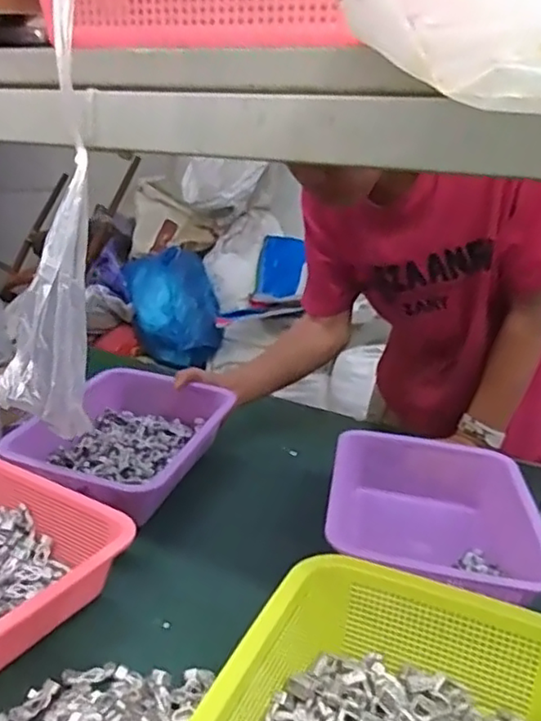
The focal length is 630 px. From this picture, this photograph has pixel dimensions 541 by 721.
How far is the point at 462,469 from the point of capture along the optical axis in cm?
86.3

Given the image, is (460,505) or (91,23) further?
(460,505)

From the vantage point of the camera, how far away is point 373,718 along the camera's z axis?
37.1cm

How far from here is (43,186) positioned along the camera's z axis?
222.2 cm

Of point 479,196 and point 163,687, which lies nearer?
point 163,687

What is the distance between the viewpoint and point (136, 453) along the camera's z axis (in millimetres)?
785

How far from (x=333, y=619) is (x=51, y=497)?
14.97 inches

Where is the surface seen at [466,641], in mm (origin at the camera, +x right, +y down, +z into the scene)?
(126, 183, 420)

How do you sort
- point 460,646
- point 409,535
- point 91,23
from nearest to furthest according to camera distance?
point 91,23 < point 460,646 < point 409,535

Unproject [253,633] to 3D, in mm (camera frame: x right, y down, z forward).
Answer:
(-11, 166, 380)

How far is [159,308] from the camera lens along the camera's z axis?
1.736m

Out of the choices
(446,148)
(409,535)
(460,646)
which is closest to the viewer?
(446,148)

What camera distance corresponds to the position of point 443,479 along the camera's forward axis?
0.867m

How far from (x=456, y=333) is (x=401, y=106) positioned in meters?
0.686

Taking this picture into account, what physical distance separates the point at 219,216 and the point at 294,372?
3.380 ft

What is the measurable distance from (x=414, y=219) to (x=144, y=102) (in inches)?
24.03

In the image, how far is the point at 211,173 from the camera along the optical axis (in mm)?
1945

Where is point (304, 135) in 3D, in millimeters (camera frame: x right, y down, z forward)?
(15, -108, 311)

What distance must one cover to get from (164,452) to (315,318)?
387mm

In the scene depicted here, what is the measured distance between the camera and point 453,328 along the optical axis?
3.073 feet

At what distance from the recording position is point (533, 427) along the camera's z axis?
99.9 cm

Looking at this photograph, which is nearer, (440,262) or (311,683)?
(311,683)

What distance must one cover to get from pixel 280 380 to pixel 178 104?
28.09 inches
